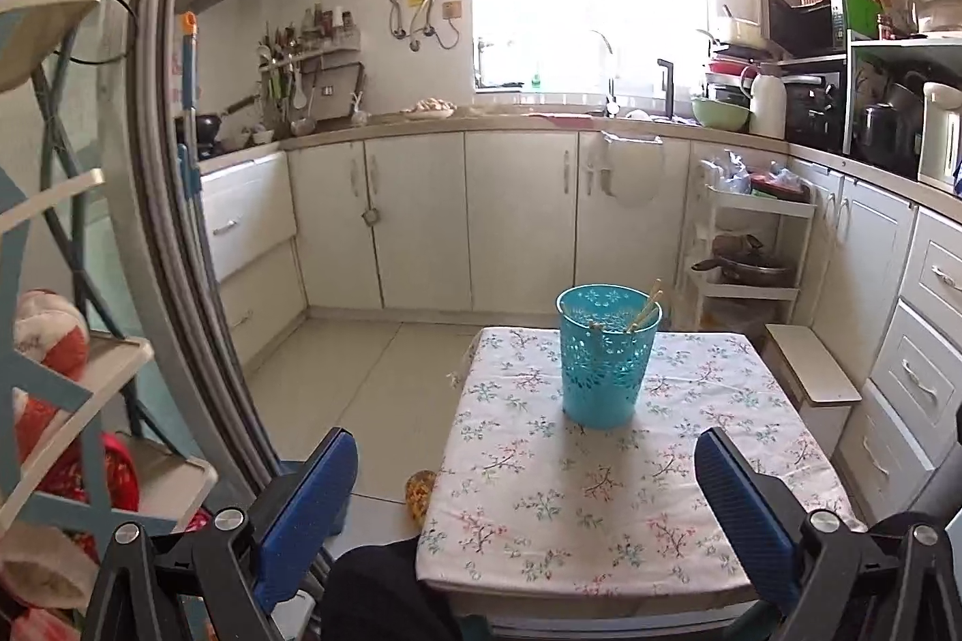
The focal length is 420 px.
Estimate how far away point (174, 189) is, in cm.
33.9
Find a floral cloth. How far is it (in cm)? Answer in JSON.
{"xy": [594, 498], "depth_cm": 44.0}
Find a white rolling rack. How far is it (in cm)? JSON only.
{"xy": [761, 292], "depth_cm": 116.1}
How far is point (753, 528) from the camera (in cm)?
7.5
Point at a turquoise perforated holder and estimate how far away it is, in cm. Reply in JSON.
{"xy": [605, 359], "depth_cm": 48.4}
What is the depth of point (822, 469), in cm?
42.3
